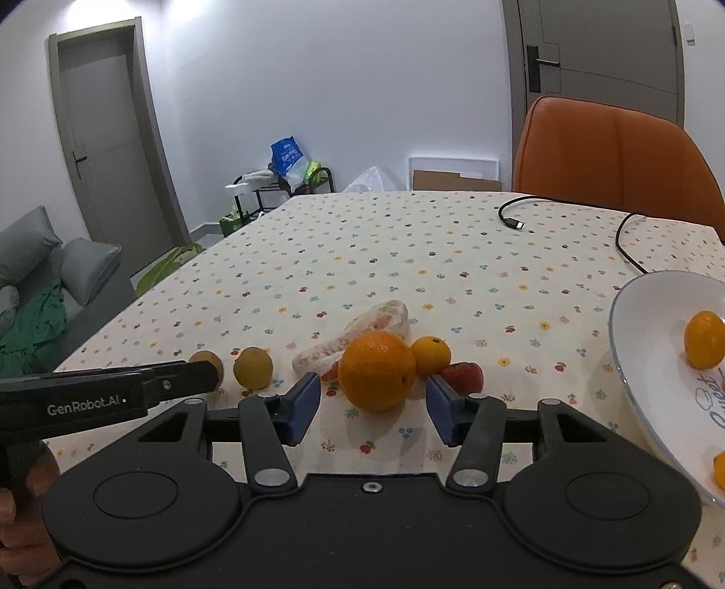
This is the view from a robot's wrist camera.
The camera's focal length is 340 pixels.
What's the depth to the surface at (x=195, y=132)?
Its depth is about 2067 millimetres.
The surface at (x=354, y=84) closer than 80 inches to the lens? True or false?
true
